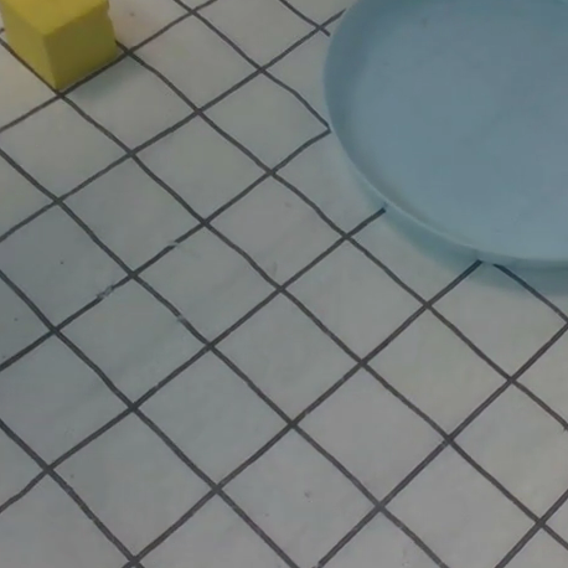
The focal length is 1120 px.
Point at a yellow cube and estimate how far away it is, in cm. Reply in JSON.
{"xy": [51, 1], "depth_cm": 50.2}
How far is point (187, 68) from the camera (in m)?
0.535
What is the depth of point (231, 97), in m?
0.529
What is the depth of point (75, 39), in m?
0.506
